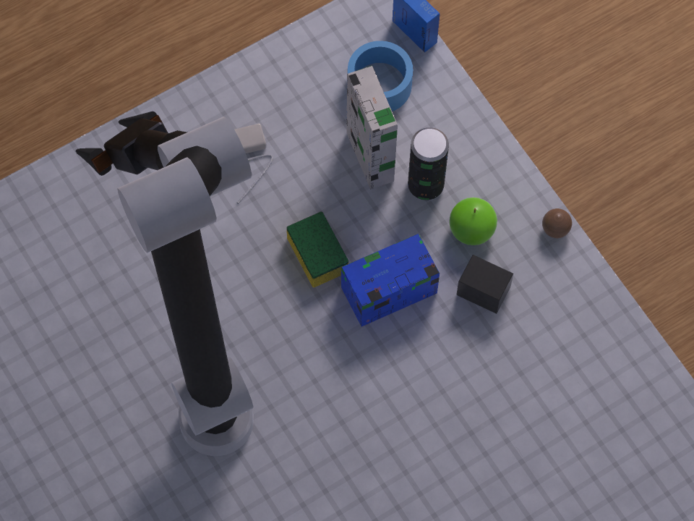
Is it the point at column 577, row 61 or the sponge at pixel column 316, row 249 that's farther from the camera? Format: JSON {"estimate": "point at column 577, row 61"}
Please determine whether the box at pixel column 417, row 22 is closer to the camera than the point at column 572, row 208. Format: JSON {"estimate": true}
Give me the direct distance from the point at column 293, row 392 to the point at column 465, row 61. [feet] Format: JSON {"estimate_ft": 3.7}
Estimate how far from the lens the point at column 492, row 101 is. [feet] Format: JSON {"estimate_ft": 11.8}
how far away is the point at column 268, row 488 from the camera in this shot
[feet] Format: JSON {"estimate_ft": 8.7}
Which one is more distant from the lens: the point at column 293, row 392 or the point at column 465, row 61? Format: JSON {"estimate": "point at column 465, row 61"}
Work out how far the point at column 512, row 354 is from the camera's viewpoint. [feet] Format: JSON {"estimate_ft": 8.9}
